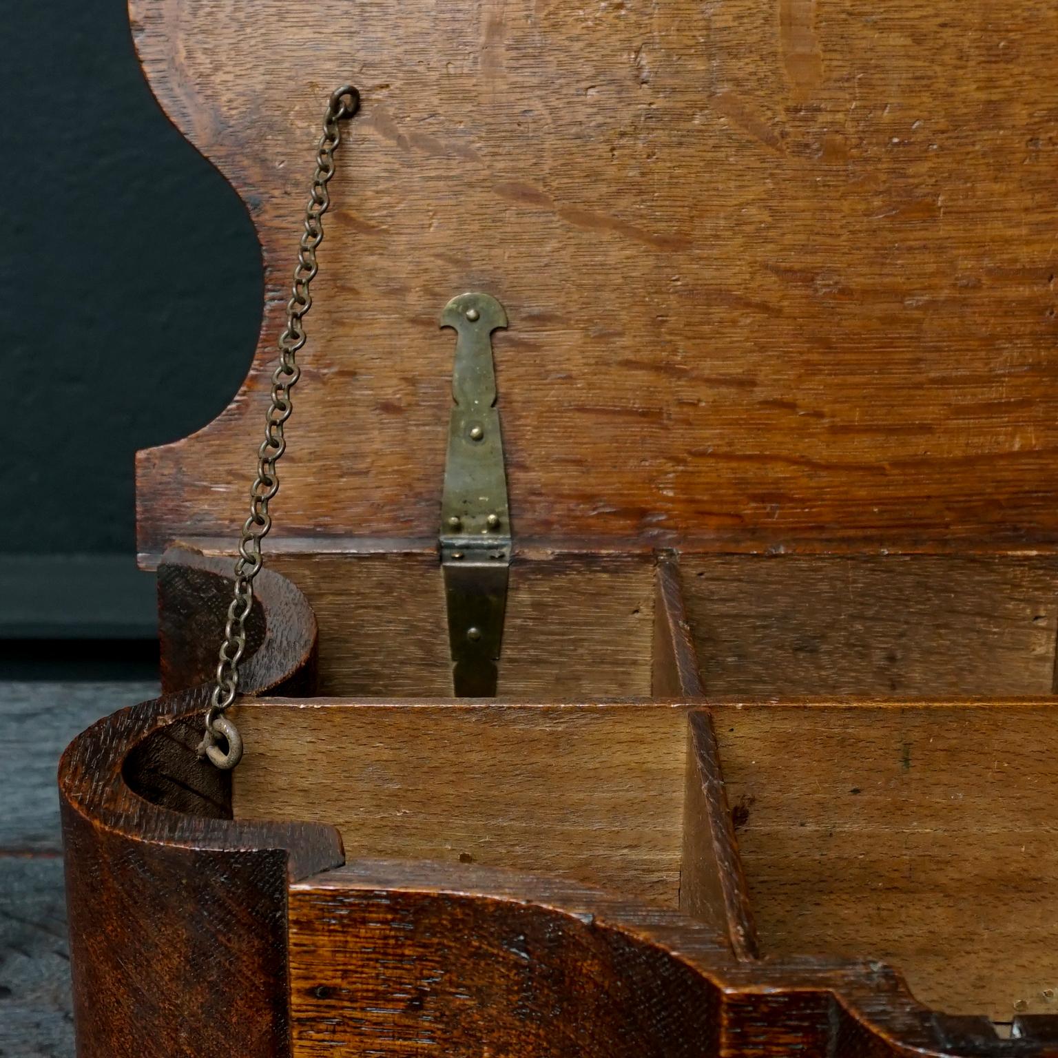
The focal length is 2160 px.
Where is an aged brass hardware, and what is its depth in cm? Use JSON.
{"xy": [475, 503], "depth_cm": 51.5}
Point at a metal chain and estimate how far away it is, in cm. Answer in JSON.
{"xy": [272, 444], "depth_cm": 46.1}
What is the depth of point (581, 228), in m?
0.51
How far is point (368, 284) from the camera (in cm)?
50.6
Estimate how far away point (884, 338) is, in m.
0.51
